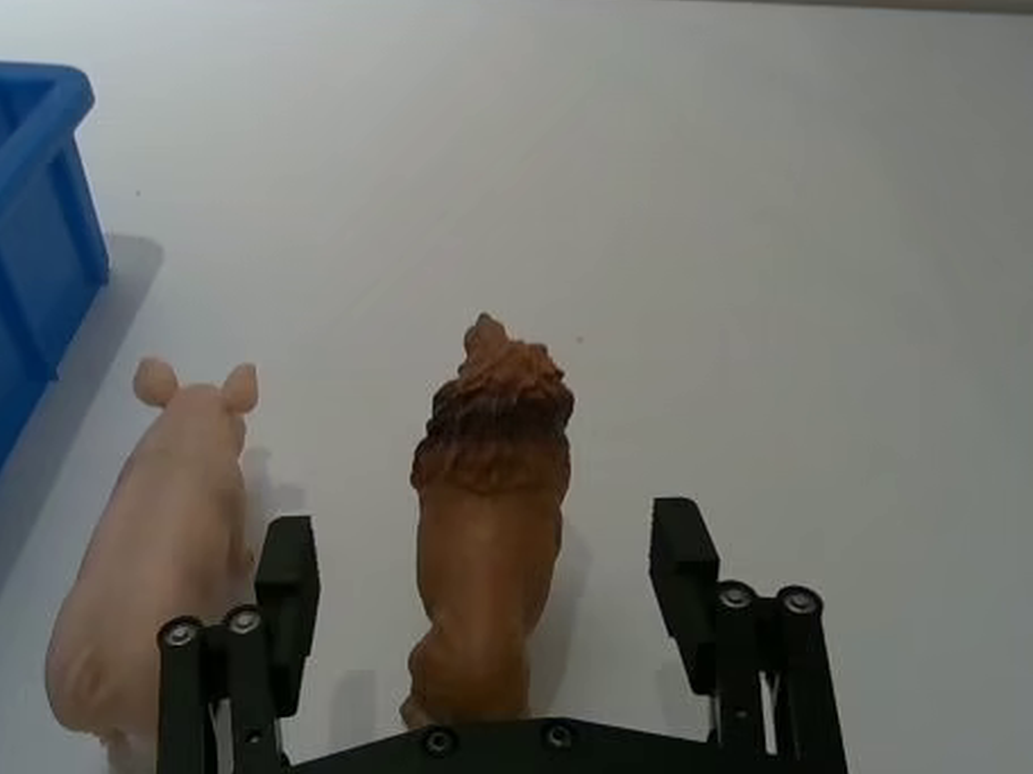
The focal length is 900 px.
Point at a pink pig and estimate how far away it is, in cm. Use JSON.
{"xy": [168, 555], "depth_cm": 17.8}
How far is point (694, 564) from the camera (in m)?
0.16
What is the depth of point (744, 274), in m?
0.32
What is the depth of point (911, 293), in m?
0.32
